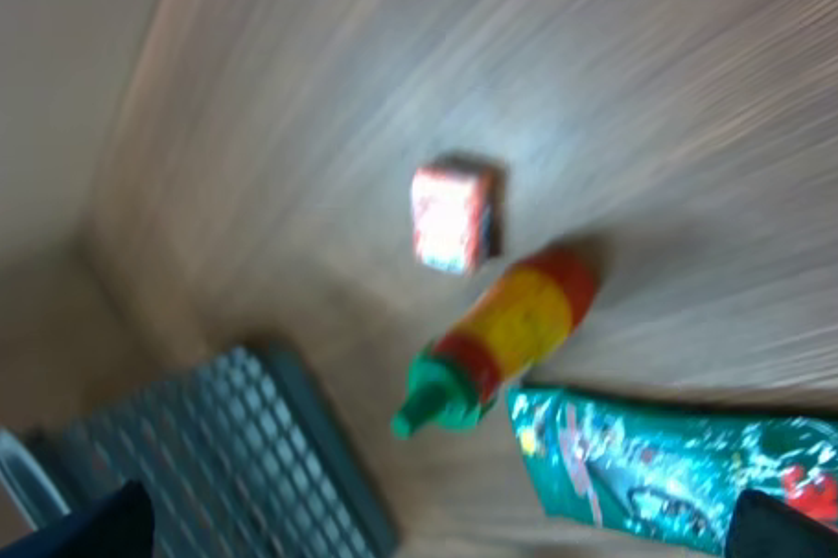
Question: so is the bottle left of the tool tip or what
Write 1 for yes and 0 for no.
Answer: 0

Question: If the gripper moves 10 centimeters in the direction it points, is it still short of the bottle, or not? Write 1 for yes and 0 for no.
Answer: 1

